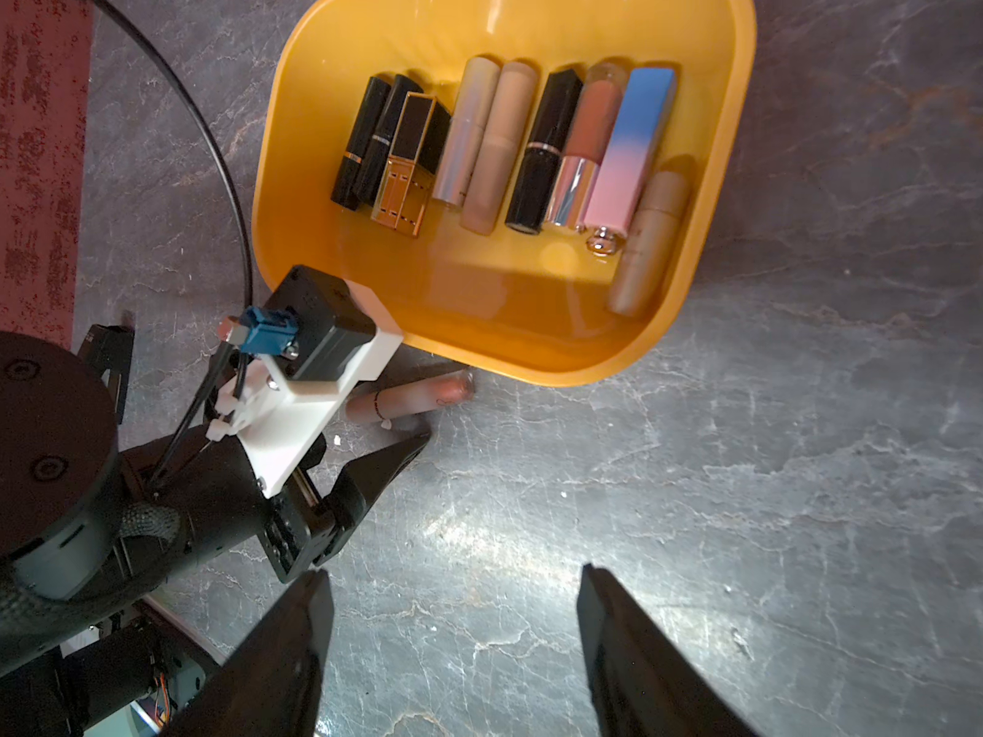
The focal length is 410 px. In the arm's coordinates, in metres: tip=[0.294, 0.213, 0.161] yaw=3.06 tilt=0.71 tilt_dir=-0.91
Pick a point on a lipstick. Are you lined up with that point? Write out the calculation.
Lipstick: pixel (644, 113)
Spot straight below the gripper: (590, 470)
Gap right in the image ≈ 0.030 m
Gap up in the image ≈ 0.162 m
Image right, in the arm's axes = (cos(yaw), sin(yaw)) = (cos(3.06), sin(3.06)) = (-0.997, 0.082)
Image up, in the arm's axes = (-sin(yaw), cos(yaw)) = (-0.082, -0.997)
Move = gap right * image right + gap up * image up = 0.030 * (-0.997, 0.082) + 0.162 * (-0.082, -0.997) = (-0.043, -0.159) m
Goal = tip + move = (0.294, 0.213) + (-0.043, -0.159) = (0.251, 0.054) m
Distance to move = sqrt((-0.043)^2 + (-0.159)^2) = 0.165 m
Lined up (within 0.02 m)? 0.165 >= 0.02, so no
